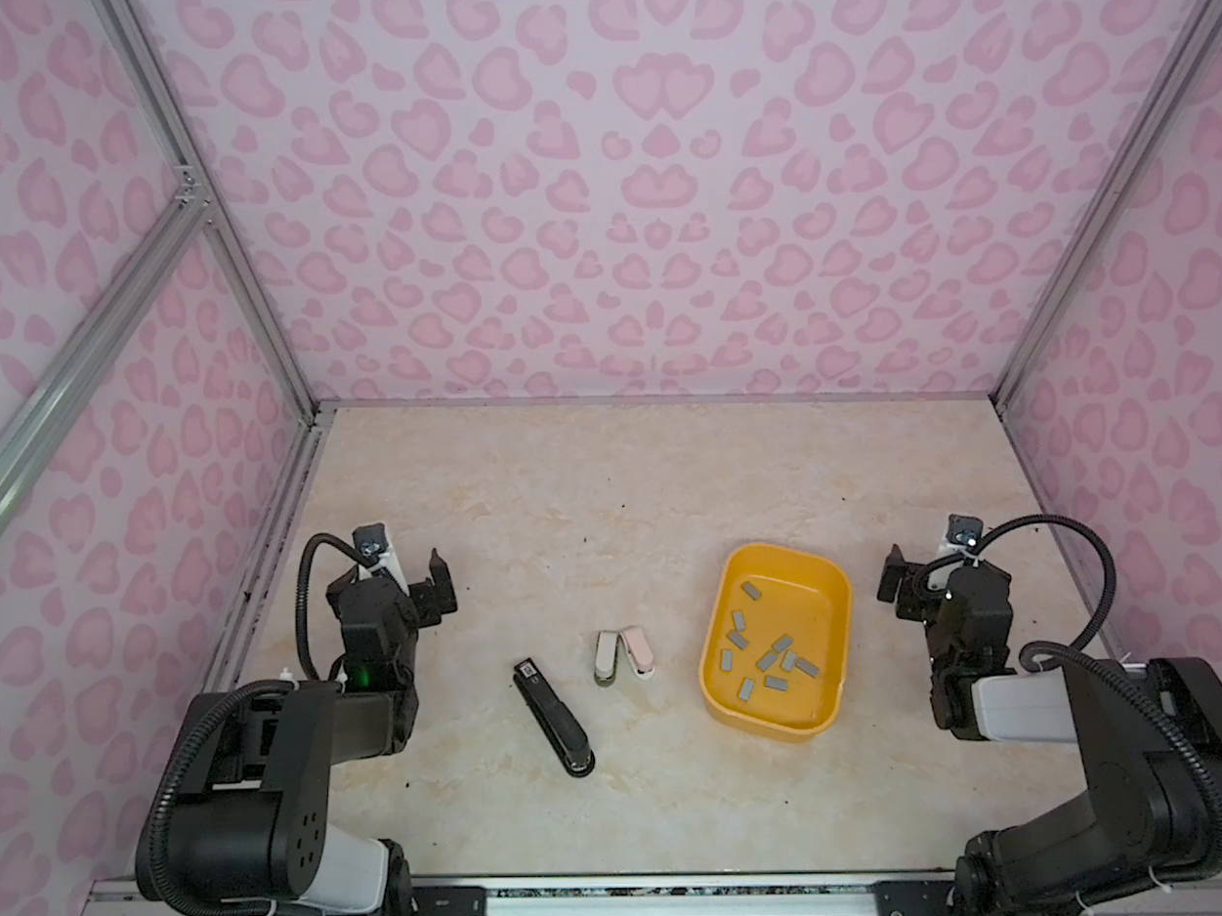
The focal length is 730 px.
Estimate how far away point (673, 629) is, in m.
0.973
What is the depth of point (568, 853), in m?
0.805
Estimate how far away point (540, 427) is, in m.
1.206
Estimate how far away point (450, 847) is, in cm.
80.5
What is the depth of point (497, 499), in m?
1.114
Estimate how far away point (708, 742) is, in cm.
87.3
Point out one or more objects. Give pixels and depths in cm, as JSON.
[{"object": "black stapler", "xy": [564, 730], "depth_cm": 84.8}]
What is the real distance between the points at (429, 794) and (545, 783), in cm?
13.3
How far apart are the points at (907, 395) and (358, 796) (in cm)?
102.8
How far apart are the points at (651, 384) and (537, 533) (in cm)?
34.6
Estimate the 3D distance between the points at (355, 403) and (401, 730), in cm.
71.0
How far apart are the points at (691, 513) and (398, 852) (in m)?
0.587
